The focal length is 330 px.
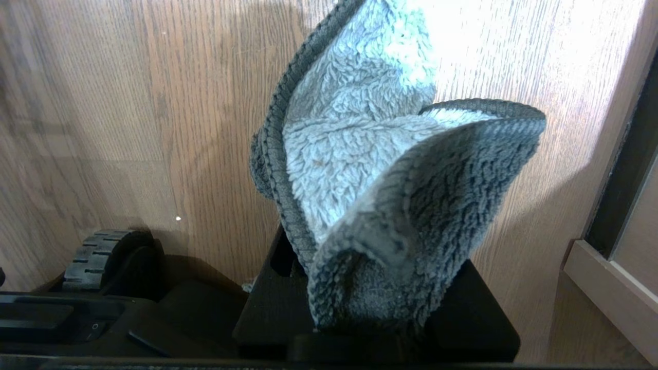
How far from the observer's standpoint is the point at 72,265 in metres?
0.447

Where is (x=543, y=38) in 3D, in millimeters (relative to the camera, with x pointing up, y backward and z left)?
(205, -447, -293)

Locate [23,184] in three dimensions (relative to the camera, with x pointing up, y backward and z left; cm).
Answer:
(0.8, -53.6, 49.4)

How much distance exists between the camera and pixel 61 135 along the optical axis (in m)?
0.496

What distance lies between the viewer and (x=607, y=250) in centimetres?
56.6

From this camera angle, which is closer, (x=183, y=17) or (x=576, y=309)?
(x=183, y=17)

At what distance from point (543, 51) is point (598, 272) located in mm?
385

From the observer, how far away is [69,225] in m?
0.561

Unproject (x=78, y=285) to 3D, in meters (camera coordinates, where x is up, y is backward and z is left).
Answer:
(-0.128, -0.438, 0.331)

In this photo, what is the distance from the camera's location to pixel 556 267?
0.616 meters

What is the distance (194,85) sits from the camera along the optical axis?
18.01 inches

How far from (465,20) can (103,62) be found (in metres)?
0.488

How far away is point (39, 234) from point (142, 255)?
21.6cm

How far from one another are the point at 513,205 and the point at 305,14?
441mm

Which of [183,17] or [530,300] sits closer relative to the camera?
[183,17]

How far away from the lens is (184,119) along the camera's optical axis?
478mm

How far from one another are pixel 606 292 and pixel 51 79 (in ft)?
2.990

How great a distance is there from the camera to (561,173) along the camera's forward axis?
0.541 metres

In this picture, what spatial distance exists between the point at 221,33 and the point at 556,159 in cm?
53.9

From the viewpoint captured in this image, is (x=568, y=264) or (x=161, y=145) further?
(x=568, y=264)

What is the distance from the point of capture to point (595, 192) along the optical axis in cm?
56.8
